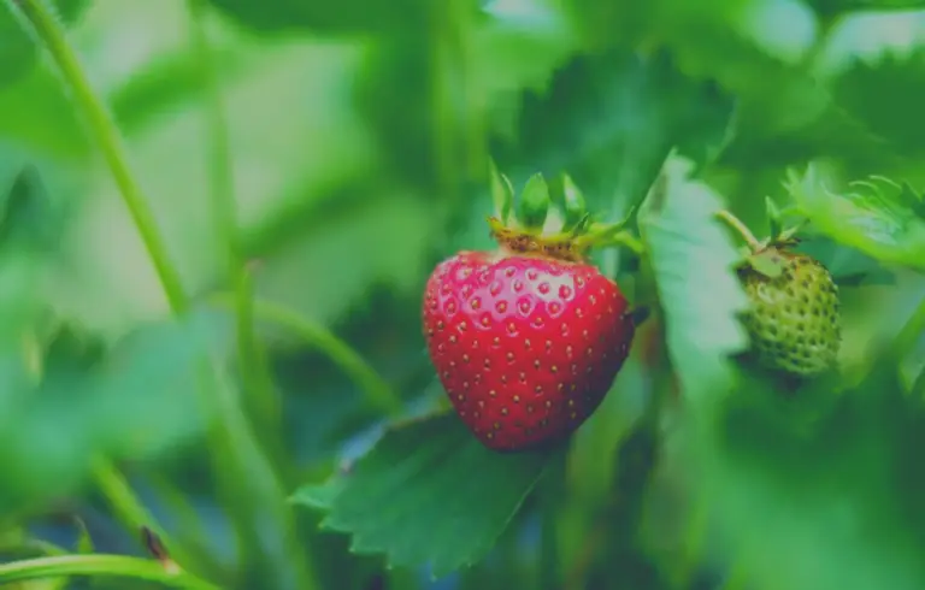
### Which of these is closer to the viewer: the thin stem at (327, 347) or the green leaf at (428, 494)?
The green leaf

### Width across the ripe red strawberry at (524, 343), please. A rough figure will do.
0.03 m

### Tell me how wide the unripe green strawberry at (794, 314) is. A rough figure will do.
0.02 m

